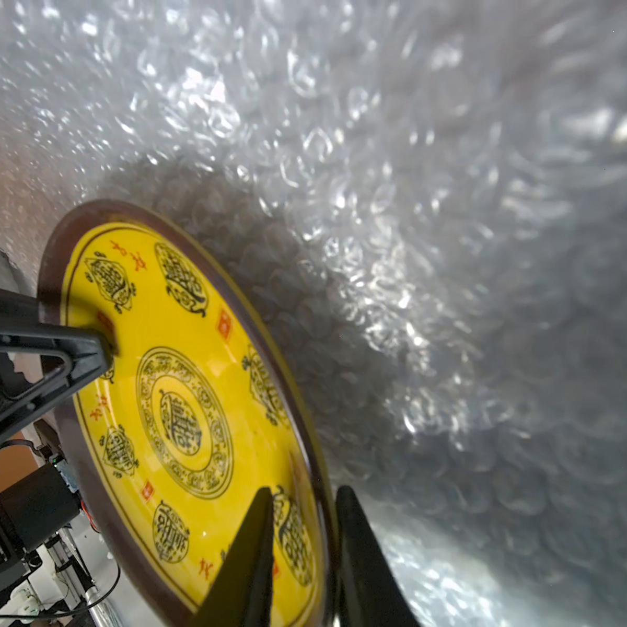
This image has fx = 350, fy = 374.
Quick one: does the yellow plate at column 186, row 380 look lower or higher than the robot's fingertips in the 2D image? Higher
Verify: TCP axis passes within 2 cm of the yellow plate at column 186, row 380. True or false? False
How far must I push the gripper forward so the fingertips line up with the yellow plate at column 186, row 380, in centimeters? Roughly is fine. 4 cm
